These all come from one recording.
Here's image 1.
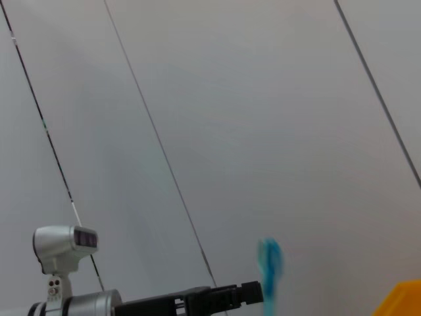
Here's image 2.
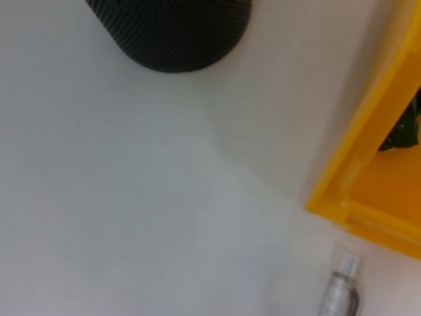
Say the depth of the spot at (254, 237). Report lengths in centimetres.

19.7 cm

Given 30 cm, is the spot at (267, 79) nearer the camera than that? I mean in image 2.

Yes

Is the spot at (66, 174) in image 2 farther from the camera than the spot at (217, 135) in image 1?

No

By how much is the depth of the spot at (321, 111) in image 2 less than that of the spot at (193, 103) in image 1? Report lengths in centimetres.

47.9 cm

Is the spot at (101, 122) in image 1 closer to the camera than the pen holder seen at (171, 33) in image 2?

No

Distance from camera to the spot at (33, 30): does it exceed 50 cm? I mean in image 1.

Yes

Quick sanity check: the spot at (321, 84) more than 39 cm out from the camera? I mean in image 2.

No

